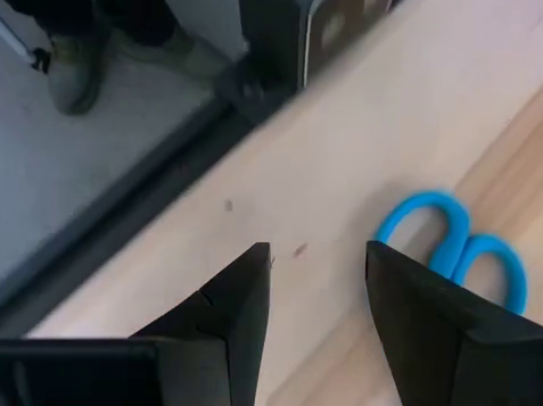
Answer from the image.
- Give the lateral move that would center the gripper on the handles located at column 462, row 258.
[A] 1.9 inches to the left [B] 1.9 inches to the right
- B
